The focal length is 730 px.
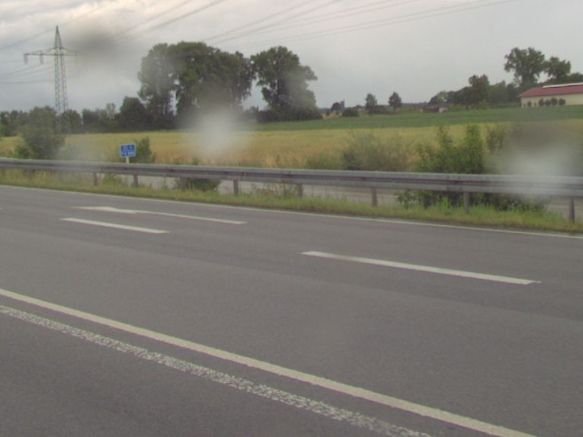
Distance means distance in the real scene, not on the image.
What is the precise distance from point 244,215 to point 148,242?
12.2 ft

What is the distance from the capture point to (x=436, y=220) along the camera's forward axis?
12788 millimetres

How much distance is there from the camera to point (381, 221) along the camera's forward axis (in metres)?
12.9

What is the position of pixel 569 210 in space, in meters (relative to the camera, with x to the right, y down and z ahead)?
(4.54, -0.13, 12.19)

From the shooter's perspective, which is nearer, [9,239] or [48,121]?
[9,239]

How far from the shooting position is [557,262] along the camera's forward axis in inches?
342

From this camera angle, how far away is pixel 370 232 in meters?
11.5

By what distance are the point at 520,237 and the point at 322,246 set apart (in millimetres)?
2970

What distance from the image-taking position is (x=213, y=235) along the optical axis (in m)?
11.2

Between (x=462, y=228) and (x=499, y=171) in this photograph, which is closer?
(x=462, y=228)

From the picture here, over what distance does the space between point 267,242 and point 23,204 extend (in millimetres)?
8602

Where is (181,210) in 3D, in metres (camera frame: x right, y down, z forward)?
(-2.28, -0.16, 15.12)

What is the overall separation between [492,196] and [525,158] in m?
1.13

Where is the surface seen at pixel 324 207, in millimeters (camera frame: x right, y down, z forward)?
(631, -221, 14514)

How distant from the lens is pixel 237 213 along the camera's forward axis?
14.2 m

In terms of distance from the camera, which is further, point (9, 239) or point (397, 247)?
point (9, 239)

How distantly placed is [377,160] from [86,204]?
945 inches

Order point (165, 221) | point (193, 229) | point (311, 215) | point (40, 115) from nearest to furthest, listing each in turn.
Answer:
point (193, 229) → point (165, 221) → point (311, 215) → point (40, 115)

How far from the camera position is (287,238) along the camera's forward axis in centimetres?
1080

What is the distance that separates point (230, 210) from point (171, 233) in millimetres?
3628

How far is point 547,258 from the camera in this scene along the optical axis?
877 centimetres

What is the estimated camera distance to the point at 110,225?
1259 cm

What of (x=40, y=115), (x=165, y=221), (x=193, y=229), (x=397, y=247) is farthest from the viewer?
(x=40, y=115)
